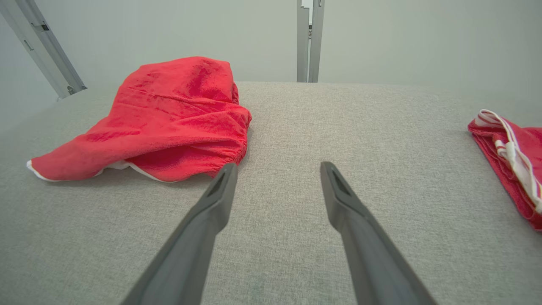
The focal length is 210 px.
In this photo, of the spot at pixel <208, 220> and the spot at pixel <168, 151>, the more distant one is the spot at pixel <168, 151>.
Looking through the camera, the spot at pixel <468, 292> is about 14.8cm away.
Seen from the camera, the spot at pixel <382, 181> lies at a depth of 22.1cm.
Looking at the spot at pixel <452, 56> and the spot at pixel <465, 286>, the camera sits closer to the spot at pixel <465, 286>.
